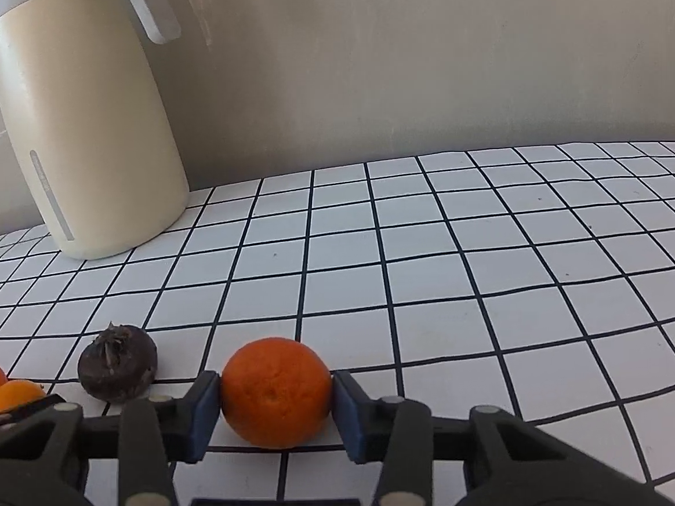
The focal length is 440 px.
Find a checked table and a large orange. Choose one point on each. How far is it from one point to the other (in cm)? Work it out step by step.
Checked table: at (519, 245), depth: about 23.3 cm
Large orange: at (277, 393), depth: about 12.9 cm
Offset across the image: about 15.7 cm
Depth offset = 23.3 - 12.9 = 10.4 cm
Distance = sqrt(offset across the image^2 + depth offset^2) = sqrt(15.7^2 + 10.4^2) = 18.8 cm
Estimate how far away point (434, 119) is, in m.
0.371
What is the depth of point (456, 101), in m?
0.357
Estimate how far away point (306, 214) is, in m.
0.322
